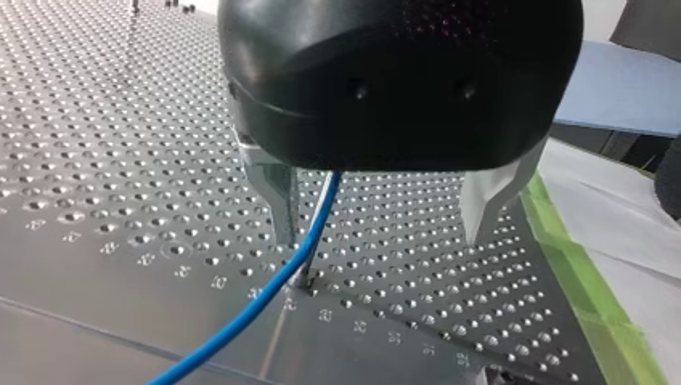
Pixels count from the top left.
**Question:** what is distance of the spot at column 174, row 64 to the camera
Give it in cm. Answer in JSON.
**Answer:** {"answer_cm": 55}

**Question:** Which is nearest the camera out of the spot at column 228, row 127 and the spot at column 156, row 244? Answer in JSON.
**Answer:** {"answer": "spot at column 156, row 244"}

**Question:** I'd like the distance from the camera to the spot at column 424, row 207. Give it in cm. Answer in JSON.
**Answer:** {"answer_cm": 42}

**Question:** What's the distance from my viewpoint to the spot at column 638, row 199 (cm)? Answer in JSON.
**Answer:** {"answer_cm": 71}

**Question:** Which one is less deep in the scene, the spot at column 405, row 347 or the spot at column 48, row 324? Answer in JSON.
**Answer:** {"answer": "spot at column 48, row 324"}

